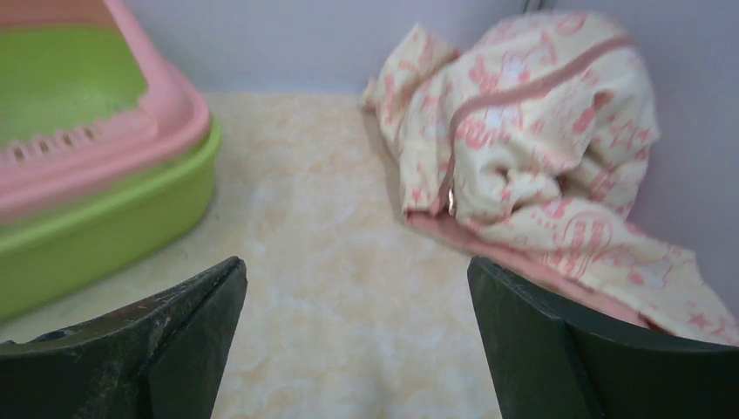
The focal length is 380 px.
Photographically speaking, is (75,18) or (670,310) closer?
(670,310)

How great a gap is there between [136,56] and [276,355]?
0.864ft

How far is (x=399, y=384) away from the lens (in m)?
0.245

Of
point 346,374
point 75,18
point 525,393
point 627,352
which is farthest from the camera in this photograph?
point 75,18

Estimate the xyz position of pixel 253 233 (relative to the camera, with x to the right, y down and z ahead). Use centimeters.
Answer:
(-10.3, 1.9, 33.1)

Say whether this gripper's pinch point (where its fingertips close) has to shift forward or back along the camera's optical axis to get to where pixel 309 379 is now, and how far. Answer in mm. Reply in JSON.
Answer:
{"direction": "forward", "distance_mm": 94}

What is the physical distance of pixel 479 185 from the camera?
0.303 m

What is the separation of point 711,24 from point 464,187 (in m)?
0.240

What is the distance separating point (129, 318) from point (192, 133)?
0.221 m

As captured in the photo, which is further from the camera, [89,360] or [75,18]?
[75,18]

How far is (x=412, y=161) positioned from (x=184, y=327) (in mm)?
284

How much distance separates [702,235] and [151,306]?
40.3cm

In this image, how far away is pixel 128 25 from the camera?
0.323 meters

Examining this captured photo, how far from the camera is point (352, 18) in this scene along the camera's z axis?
0.506 m

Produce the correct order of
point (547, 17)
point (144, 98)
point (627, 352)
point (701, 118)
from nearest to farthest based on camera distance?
point (627, 352)
point (144, 98)
point (701, 118)
point (547, 17)

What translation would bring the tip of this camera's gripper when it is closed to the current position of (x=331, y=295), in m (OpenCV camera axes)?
(-0.026, 0.044, 0.142)

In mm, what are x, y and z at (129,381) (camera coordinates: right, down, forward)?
(-48, 34, 74)

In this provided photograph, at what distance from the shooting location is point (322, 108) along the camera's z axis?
507 millimetres

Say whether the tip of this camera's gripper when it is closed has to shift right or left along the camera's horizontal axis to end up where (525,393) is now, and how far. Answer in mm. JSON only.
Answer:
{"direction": "right", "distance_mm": 45}

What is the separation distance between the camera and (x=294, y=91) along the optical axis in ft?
1.844

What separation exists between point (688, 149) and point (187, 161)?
1.355ft

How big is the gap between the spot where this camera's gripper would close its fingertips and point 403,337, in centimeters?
14.2

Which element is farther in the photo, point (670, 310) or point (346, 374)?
point (670, 310)

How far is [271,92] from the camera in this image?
53.3cm

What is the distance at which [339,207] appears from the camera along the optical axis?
0.366 meters

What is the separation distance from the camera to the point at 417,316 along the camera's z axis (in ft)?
0.929

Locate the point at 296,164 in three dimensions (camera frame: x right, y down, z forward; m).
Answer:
(-0.080, -0.052, 0.411)
